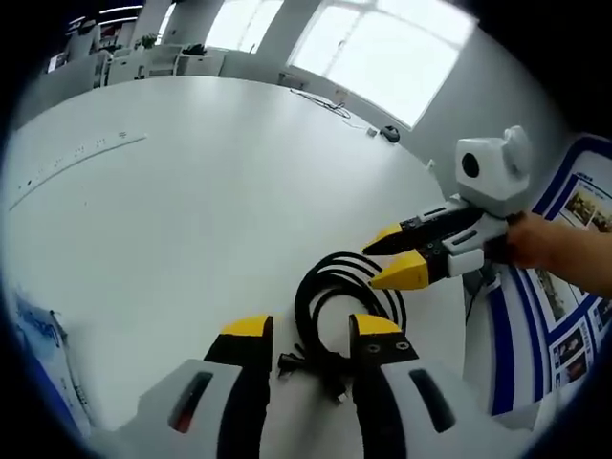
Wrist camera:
what is distance of the white table at 190,182 to the camera
I need it in millimeters.
=> About 192mm.
How do the surface at 253,305 and the surface at 404,85 compare, which is closer to the camera?
=> The surface at 253,305.
Is it the surface at 284,330 or the surface at 218,179 that's closer to the camera?
=> The surface at 284,330.
What depth would a depth sensor at the camera report for the surface at 456,103, in millimeters?
=> About 1277mm.
